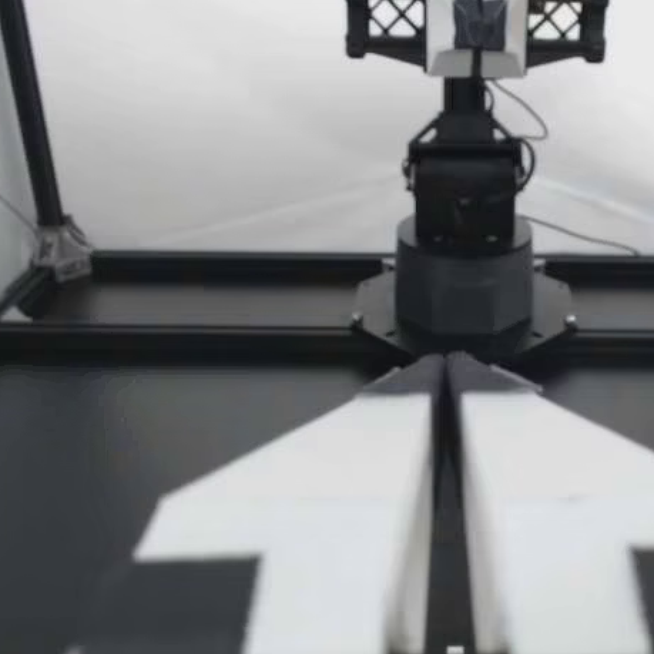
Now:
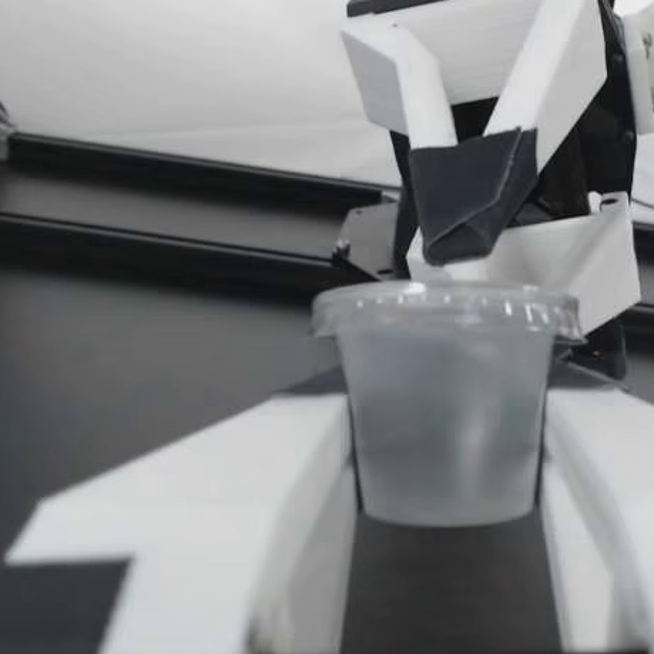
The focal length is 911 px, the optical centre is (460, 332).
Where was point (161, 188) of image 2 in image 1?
[211, 281]
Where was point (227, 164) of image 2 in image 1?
[258, 254]
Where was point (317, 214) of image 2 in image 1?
[333, 289]
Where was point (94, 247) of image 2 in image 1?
[174, 342]
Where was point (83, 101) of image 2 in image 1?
[135, 213]
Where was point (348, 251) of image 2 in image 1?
[362, 321]
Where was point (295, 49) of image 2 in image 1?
[297, 146]
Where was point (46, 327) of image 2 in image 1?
[155, 410]
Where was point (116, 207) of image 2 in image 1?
[180, 304]
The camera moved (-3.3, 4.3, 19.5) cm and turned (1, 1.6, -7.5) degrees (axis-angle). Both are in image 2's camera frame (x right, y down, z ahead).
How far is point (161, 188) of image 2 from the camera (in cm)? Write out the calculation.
Same point in image 1: (211, 281)
Lens distortion: small
Corrected for the turn = (211, 281) rotated by (-1, -1.6, 7.5) degrees = (192, 263)
Parallax in y = 263 - 188 = 75 px
Pixels from centre = 263 - 332 = -69 px
Depth = (focal length * move down - pixels from centre * move ahead) / parallax = (911 * 4.3 - (-69) * 19.5) / 75 = (3917.3 - (-1345.5)) / 75 = 5262.8 / 75 = 70.2 cm
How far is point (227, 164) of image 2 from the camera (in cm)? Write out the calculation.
Same point in image 1: (258, 254)
Lens distortion: small
Corrected for the turn = (258, 254) rotated by (-1, -1.6, 7.5) degrees = (243, 242)
Parallax in y = 242 - 164 = 78 px
Pixels from centre = 242 - 332 = -90 px
Depth = (focal length * move down - pixels from centre * move ahead) / parallax = (911 * 4.3 - (-90) * 19.5) / 78 = (3917.3 - (-1755)) / 78 = 5672.3 / 78 = 72.7 cm
